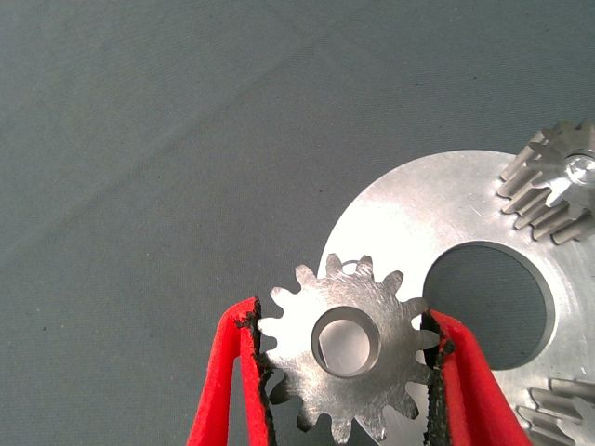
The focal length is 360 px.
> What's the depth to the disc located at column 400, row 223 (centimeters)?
It's roughly 14.9 cm from the lens.
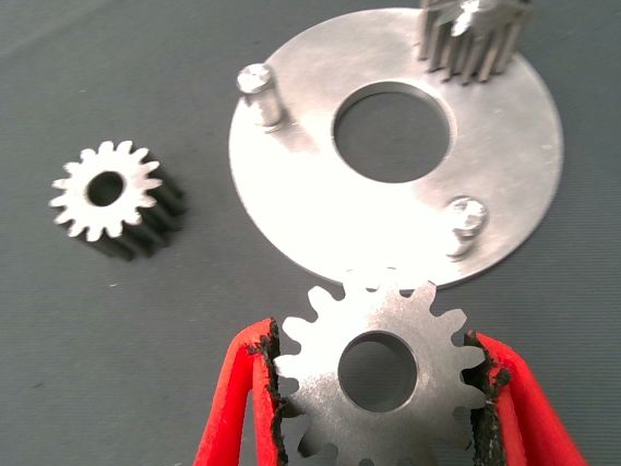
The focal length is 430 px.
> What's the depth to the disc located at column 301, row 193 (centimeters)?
It's roughly 17.0 cm from the lens.
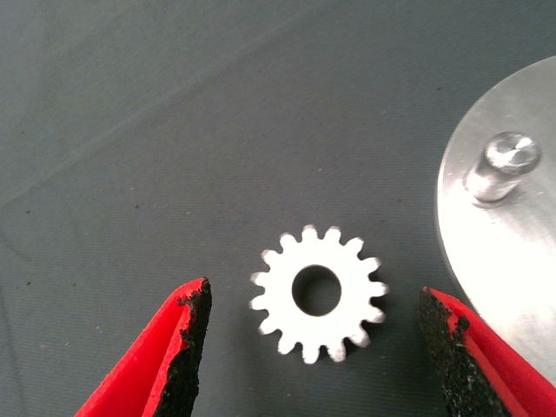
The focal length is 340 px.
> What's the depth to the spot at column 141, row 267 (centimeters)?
It's roughly 14.1 cm from the lens.
